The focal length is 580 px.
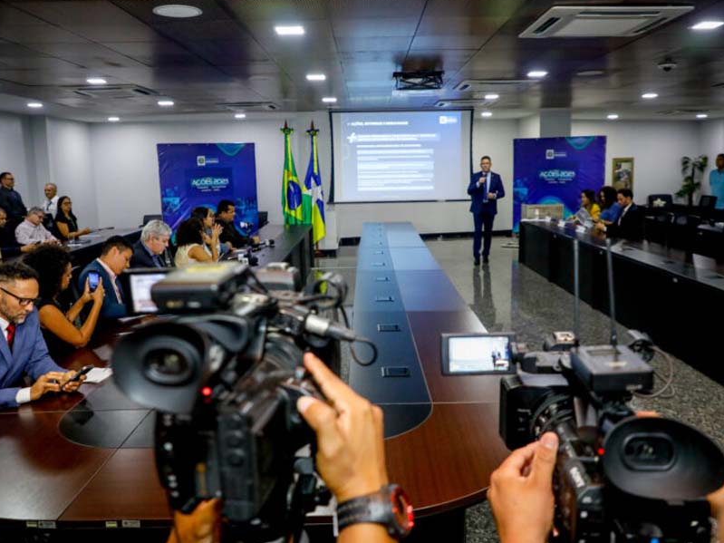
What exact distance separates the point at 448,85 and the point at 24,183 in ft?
25.9

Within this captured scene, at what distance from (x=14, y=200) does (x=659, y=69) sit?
9390 millimetres

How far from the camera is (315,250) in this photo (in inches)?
405

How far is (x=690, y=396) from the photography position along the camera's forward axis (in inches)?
151

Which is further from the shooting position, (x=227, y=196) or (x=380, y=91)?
(x=227, y=196)

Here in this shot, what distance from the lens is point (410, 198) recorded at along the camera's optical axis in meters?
10.7

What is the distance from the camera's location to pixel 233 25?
4061mm

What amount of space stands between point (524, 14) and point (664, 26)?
1238 mm

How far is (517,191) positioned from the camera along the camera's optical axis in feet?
34.3

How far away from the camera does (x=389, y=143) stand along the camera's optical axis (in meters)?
10.2

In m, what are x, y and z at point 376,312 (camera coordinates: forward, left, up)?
(3.70, -0.09, -0.26)

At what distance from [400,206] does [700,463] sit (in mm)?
11633

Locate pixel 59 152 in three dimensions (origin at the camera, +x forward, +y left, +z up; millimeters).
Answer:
(11081, 5709, 2242)

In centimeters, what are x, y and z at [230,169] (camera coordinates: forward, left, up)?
(942, 212, 164)

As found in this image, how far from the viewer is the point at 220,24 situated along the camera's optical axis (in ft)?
13.2

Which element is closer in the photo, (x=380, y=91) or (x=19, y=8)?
(x=19, y=8)

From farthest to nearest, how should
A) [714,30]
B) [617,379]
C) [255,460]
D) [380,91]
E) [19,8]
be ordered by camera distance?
[380,91]
[714,30]
[19,8]
[617,379]
[255,460]

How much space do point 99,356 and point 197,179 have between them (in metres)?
6.92

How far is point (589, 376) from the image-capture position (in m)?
0.90

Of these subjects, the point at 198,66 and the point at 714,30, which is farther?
the point at 198,66

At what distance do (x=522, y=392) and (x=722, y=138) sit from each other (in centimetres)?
1504

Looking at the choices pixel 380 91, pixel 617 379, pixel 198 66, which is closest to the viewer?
pixel 617 379

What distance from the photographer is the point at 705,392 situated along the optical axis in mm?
3897
